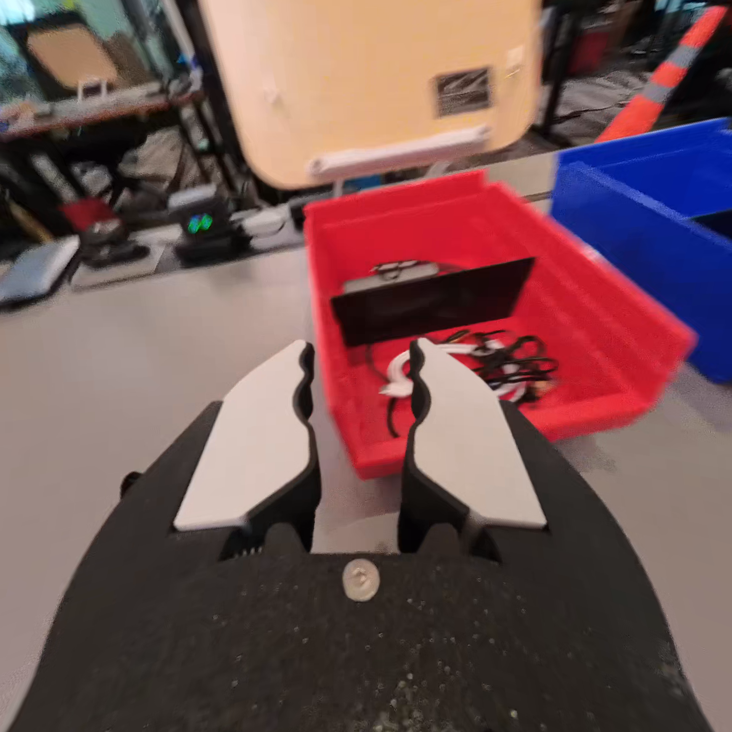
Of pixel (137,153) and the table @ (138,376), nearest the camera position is the table @ (138,376).
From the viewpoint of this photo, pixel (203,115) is 196.1 centimeters away.
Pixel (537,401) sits 26.9 centimeters from the camera.
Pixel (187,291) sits 45.1 centimeters from the camera.
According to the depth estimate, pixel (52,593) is 22.0 centimeters from the camera.
